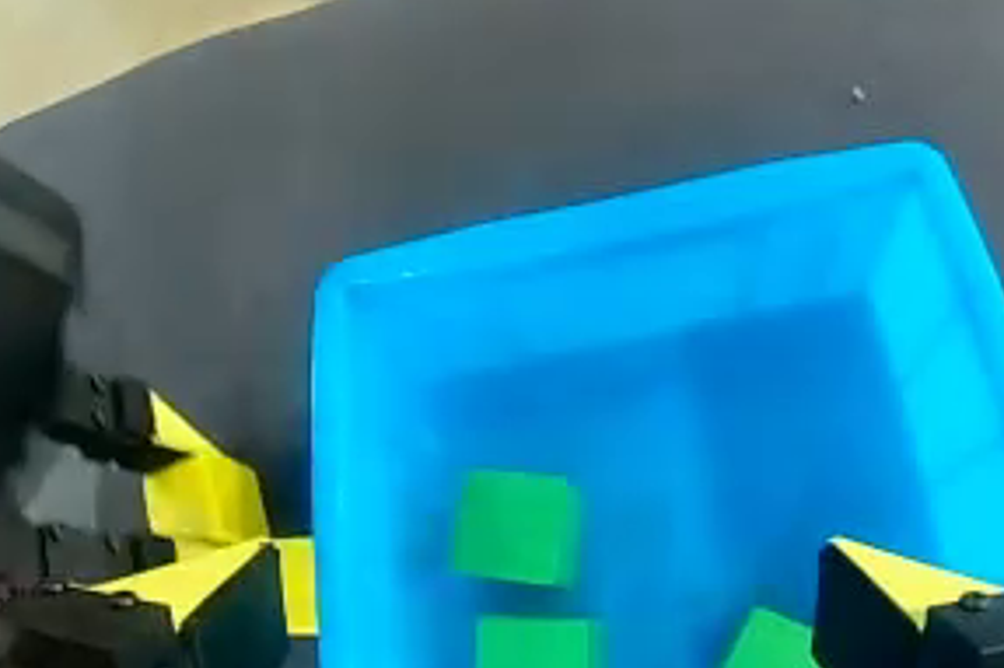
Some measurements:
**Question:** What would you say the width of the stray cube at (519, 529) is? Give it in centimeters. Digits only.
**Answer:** 3.3

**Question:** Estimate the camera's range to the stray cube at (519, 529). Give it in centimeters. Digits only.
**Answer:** 19.0

